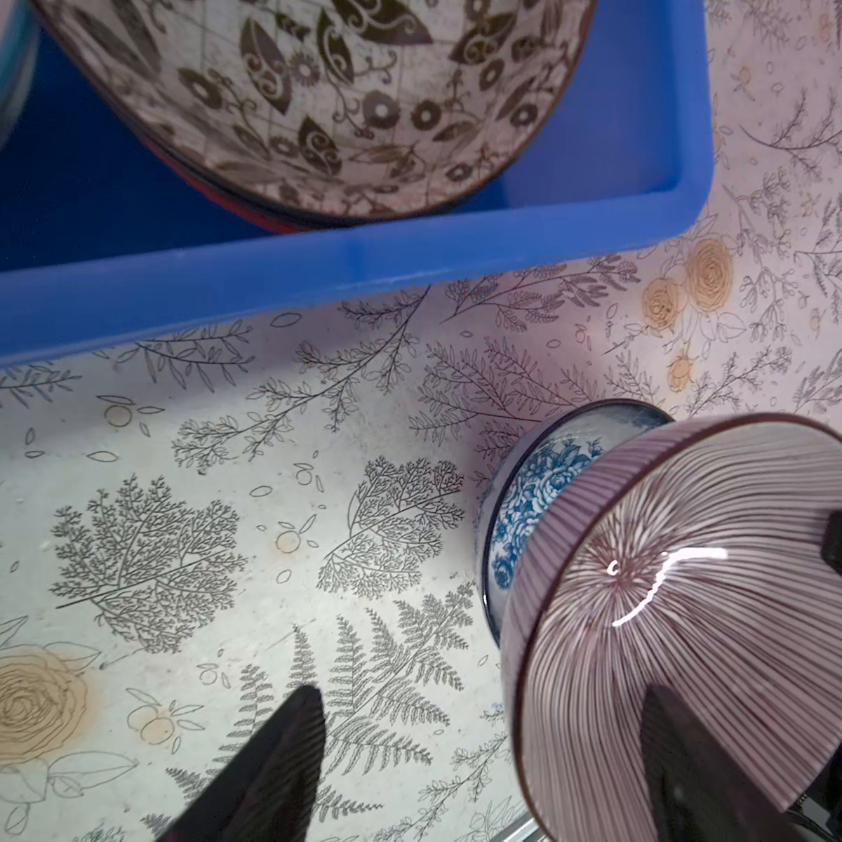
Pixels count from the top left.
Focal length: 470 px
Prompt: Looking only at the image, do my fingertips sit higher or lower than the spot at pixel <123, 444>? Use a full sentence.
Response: The fingertips are lower in the image.

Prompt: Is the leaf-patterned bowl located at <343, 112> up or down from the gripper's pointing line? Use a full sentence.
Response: In the gripper's own frame, the vertical direction toward the leaf-patterned bowl located at <343, 112> is up.

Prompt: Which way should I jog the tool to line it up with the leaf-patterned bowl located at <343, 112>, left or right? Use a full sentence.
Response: Aligning the TCP with the leaf-patterned bowl located at <343, 112> requires a shift to the left.

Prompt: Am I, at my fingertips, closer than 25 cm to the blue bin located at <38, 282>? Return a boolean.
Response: true

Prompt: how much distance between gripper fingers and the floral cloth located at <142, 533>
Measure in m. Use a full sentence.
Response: Measured from the fingertips, the floral cloth located at <142, 533> is 0.148 m away.

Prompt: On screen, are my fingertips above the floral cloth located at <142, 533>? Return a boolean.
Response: False.

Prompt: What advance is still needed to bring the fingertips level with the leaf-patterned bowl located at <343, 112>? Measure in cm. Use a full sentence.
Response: The fingertips would draw even with the leaf-patterned bowl located at <343, 112> after a forward move of 10.0 cm.

